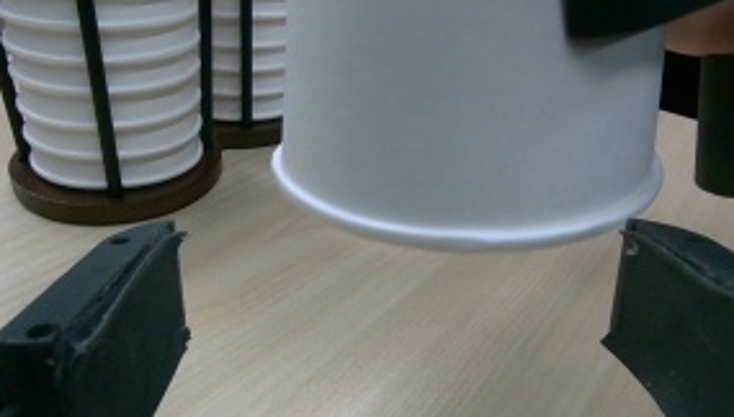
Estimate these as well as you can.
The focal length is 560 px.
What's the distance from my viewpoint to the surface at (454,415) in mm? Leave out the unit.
191

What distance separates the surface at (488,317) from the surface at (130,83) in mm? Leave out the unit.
184

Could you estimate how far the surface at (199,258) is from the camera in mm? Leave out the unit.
248

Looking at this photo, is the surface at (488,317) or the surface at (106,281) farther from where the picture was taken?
surface at (488,317)

